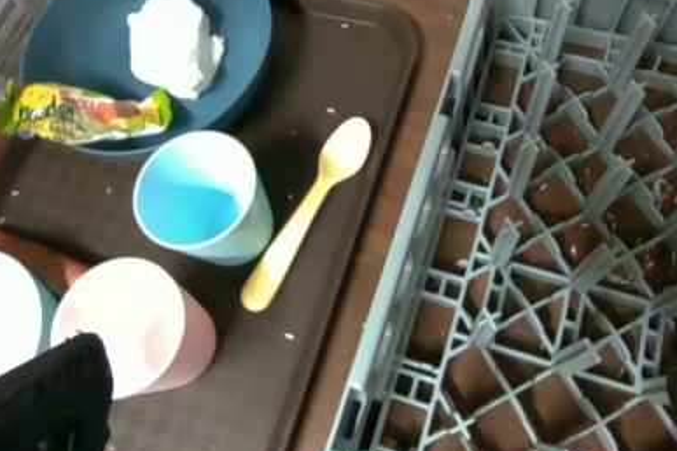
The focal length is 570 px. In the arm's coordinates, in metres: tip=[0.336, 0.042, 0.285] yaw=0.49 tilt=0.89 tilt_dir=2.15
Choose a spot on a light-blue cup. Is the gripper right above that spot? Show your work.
Light-blue cup: at (202, 207)
Going straight down, the gripper lands at: (423, 429)
Gap right in the picture ≈ -0.147 m
Gap up in the picture ≈ 0.136 m
Picture right, in the arm's axes = (cos(yaw), sin(yaw)) = (cos(0.49), sin(0.49)) = (0.882, 0.471)
Picture up, in the arm's axes = (-sin(yaw), cos(yaw)) = (-0.471, 0.882)
Move = gap right × picture right + gap up × picture up = -0.147 × (0.882, 0.471) + 0.136 × (-0.471, 0.882) = (-0.194, 0.051) m
Target = tip + move = (0.336, 0.042) + (-0.194, 0.051) = (0.142, 0.093) m
Distance to move = √((-0.194)² + 0.051²) = 0.201 m
Lined up (within 0.02 m)? 0.201 ≥ 0.02, so no
